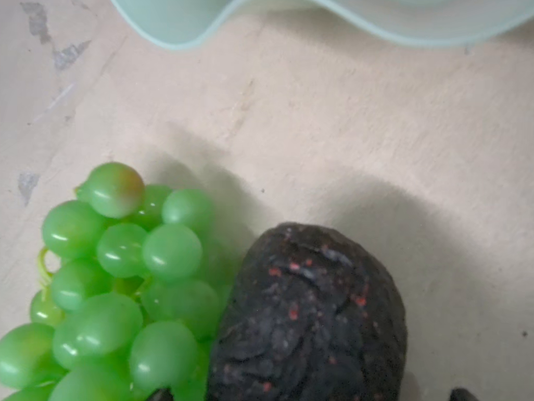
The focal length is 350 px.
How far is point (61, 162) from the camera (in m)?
0.19
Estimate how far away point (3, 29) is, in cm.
22.2
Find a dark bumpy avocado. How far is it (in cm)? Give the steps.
Position in the image: (308, 355)
Opposite edges: (209, 369), (398, 392)
Size in pixels = √((398 − 209)² + (392 − 369)²) = 190 px
Actual size ≈ 4.7 cm
Distance from the camera = focal length × actual size / size in pixels = 350 × 4.7 / 190 = 8.7 cm
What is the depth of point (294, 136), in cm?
14.2
